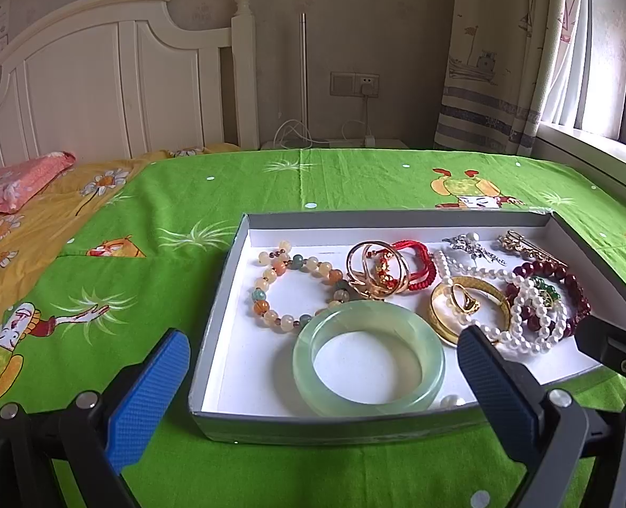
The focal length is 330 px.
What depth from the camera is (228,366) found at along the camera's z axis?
0.171 m

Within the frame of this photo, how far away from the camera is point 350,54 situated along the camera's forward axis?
3.213 ft

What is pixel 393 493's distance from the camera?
112 mm

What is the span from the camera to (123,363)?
17.1 centimetres

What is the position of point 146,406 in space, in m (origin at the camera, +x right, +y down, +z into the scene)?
(-0.048, 0.044, 0.078)

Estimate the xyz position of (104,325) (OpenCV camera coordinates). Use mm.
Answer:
(-148, 52, 195)

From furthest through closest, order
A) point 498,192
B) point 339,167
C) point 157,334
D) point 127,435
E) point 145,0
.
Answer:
point 145,0
point 339,167
point 498,192
point 157,334
point 127,435

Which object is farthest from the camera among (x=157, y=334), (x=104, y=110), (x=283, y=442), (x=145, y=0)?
(x=104, y=110)

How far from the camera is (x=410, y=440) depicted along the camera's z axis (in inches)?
5.23

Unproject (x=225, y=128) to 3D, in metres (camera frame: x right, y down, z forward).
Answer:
(-0.319, -0.450, 1.089)

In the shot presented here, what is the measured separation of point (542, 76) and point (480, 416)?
72.3 centimetres

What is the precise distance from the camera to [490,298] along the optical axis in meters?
0.207

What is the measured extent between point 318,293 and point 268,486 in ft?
0.427

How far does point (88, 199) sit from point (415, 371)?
40.09 inches

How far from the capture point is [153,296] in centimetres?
22.3

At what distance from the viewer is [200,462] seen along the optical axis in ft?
0.411

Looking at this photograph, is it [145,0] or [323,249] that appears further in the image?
[145,0]

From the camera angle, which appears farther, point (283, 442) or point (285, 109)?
point (285, 109)

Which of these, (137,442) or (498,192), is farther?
(498,192)

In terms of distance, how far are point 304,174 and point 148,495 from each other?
386mm

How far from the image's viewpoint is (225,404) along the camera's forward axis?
0.152 metres

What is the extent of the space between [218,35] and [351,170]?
0.867m

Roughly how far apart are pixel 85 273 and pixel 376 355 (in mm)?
254
